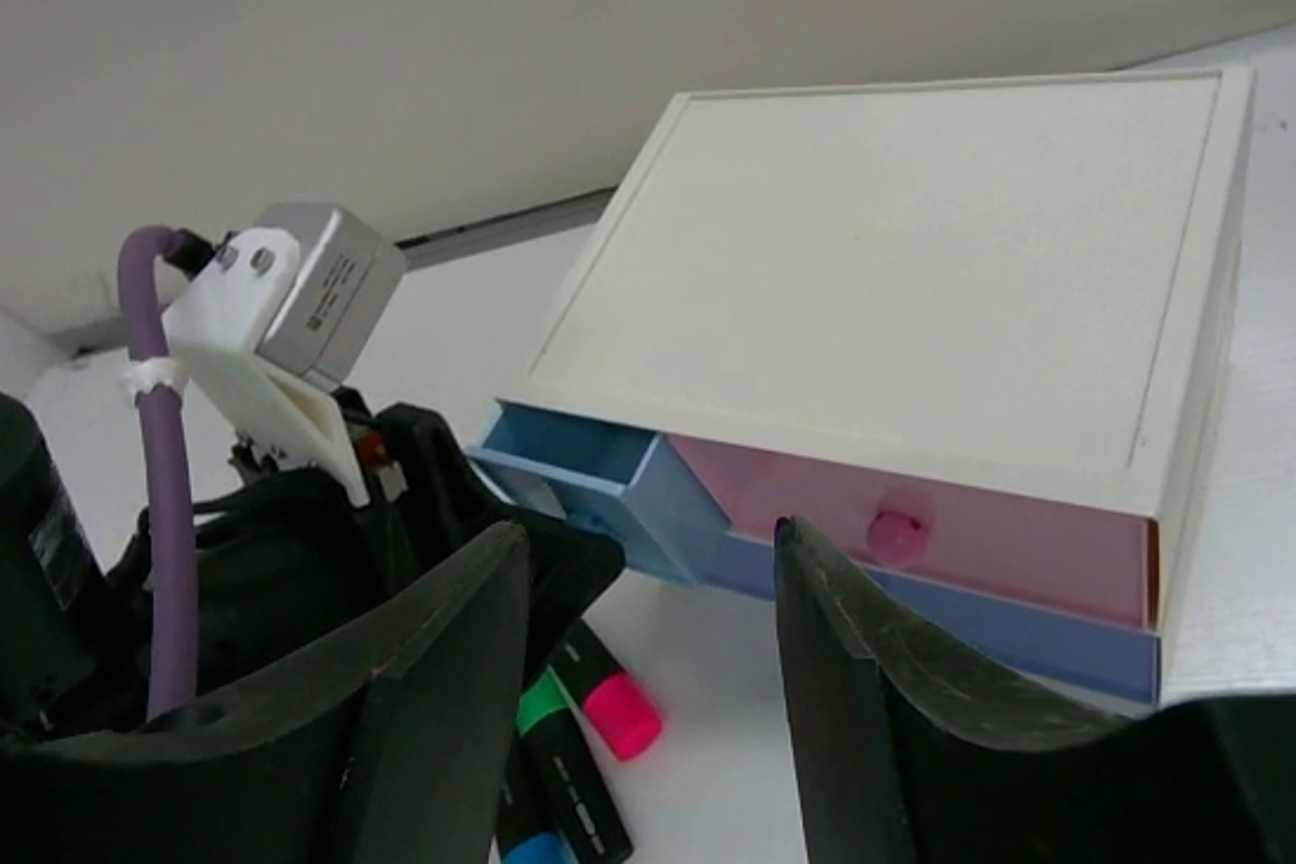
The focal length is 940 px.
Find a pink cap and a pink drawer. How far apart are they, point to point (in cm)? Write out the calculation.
Pink cap: at (619, 711), depth ≈ 41.8 cm
Pink drawer: at (1049, 553), depth ≈ 27.2 cm
Gap in the image plane ≈ 16.4 cm
Depth gap = 41.8 - 27.2 = 14.6 cm
Total distance = sqrt(gap in the image plane^2 + depth gap^2) = sqrt(16.4^2 + 14.6^2) = 22.0 cm
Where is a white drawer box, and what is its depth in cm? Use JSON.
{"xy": [919, 317], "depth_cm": 29.6}
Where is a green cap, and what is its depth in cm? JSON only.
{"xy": [551, 704], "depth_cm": 43.6}
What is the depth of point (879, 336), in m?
0.297
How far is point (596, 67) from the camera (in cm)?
61.7
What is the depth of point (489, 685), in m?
0.119
